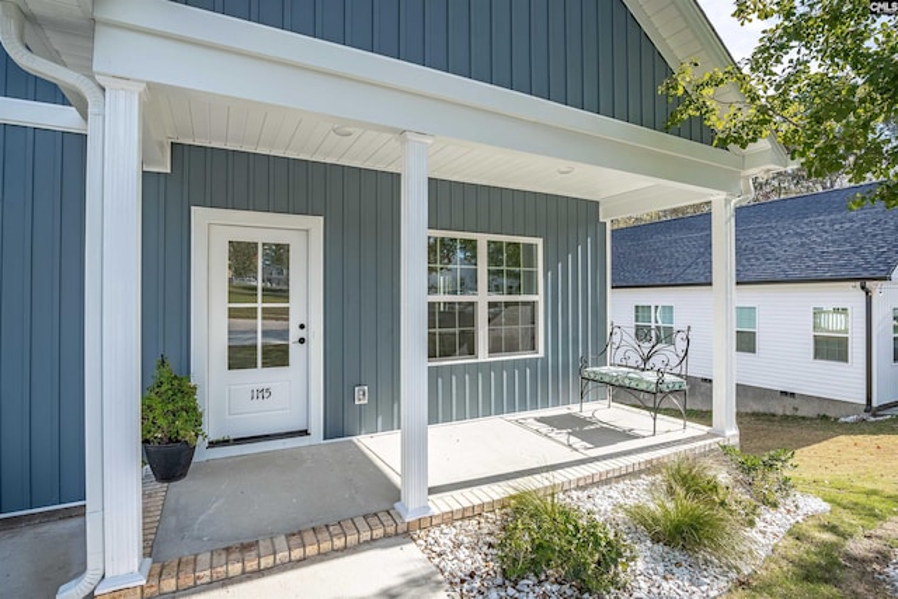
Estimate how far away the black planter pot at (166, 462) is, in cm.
307.4
